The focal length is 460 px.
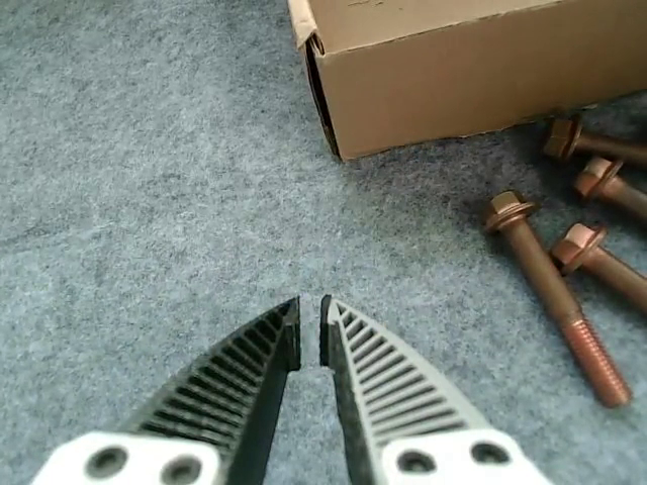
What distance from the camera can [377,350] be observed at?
0.339 feet

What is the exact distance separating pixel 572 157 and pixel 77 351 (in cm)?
20.0

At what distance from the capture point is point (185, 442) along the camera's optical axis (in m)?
0.076

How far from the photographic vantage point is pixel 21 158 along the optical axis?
0.219 m

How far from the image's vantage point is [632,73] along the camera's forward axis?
6.23 inches

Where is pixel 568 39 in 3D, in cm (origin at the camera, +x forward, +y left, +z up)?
(13.7, -7.3, 6.1)

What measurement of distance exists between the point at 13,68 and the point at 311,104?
17.1cm

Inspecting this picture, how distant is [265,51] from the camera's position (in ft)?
0.713

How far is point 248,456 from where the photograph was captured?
0.274 feet

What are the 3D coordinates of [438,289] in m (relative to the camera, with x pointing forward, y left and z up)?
(0.161, -0.040, -0.017)

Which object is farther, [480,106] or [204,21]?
[204,21]

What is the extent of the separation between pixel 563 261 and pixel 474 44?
0.237ft

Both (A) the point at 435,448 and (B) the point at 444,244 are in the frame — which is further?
(B) the point at 444,244

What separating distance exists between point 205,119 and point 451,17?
0.117m

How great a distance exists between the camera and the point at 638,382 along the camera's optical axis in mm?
140

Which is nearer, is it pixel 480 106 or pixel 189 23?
pixel 480 106

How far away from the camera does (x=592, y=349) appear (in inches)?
5.47
